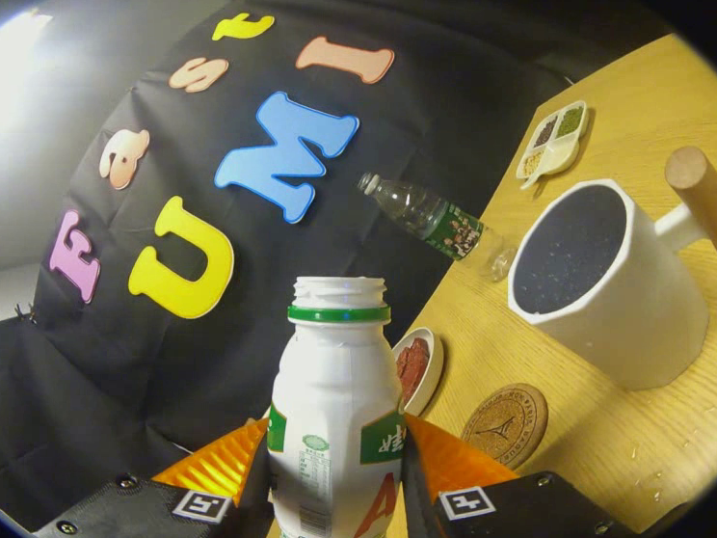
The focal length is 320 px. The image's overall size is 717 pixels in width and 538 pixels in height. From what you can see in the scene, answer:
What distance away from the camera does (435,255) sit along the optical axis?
73.9 cm

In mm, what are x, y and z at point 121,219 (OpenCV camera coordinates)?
(-736, -197, 782)

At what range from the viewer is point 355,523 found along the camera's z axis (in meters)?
0.084

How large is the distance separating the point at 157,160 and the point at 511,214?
964 mm

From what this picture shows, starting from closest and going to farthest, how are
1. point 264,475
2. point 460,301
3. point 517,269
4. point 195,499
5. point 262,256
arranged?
1. point 195,499
2. point 264,475
3. point 517,269
4. point 460,301
5. point 262,256

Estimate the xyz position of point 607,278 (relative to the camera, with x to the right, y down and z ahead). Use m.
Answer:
(0.078, 0.001, 0.076)

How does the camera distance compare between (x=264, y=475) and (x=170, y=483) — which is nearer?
(x=170, y=483)

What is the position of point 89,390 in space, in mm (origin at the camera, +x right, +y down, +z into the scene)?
(-884, 440, 676)

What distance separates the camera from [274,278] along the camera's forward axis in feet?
2.477

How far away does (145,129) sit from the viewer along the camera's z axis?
0.790 meters

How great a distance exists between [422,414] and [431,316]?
23.4cm

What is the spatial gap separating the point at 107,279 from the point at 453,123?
1.153 meters

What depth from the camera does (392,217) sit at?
36.9 cm

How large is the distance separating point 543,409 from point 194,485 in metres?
0.192

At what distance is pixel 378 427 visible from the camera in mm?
94

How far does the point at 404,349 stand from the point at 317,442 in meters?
0.376

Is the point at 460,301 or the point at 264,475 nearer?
the point at 264,475

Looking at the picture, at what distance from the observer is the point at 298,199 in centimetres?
76.3

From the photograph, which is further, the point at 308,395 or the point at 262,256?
the point at 262,256

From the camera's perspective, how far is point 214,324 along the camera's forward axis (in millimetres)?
757

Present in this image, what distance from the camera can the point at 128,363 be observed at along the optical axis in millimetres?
758

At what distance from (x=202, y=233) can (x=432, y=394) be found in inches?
28.54

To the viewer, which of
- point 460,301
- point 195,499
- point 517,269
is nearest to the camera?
point 195,499
